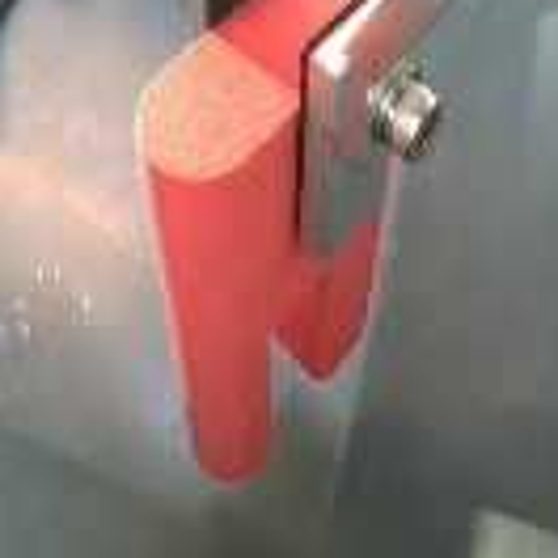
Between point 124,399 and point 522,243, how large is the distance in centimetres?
14.3

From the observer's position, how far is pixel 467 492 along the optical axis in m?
0.185

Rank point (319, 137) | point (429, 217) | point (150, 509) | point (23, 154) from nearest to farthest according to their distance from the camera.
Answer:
point (319, 137) → point (150, 509) → point (429, 217) → point (23, 154)

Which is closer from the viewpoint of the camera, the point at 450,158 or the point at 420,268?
the point at 420,268

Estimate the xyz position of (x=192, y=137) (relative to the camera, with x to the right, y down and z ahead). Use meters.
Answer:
(-0.016, -0.019, 0.120)

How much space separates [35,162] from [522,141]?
0.198 meters

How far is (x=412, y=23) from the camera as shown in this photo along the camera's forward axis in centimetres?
10.9

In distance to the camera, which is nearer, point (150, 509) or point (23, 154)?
point (150, 509)

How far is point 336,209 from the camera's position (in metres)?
0.136

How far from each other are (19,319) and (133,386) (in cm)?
5.0

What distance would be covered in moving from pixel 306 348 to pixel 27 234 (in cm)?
13.4

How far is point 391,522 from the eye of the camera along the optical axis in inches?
7.82

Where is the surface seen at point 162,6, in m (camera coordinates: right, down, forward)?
(-0.059, -0.104, 0.335)

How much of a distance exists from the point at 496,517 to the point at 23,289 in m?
0.182

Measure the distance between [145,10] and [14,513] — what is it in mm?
214

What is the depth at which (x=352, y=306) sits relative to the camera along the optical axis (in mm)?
193

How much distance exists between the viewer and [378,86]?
0.116 metres

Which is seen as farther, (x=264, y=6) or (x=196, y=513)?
(x=196, y=513)

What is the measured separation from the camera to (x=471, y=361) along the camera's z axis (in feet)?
0.682

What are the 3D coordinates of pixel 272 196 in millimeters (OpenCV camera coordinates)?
(-1, -12, 130)

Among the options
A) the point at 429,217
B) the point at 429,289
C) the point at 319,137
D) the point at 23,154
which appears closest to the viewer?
the point at 319,137

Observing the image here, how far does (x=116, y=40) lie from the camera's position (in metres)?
0.322

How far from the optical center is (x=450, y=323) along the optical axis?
223mm
